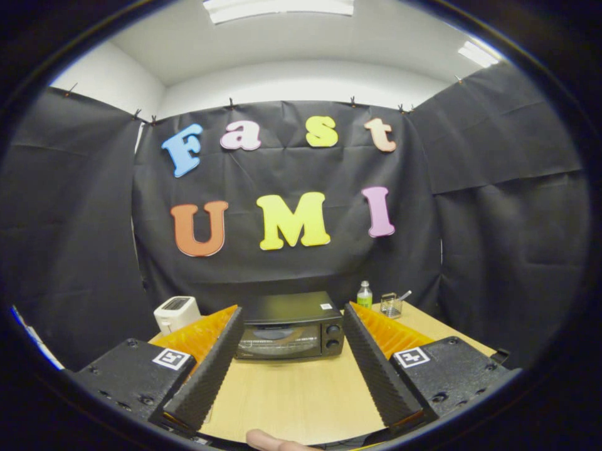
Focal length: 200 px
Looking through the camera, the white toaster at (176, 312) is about 0.559m away.
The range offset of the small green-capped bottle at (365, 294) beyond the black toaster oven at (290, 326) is 0.241m.
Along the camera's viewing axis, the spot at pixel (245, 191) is 1.005m out.
